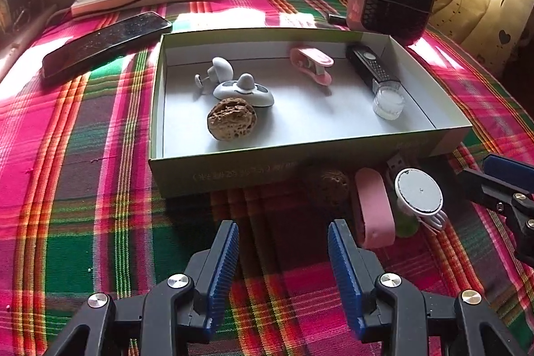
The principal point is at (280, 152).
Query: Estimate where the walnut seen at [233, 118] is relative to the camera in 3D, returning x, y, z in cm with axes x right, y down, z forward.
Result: (-3.0, -2.4, 16.7)
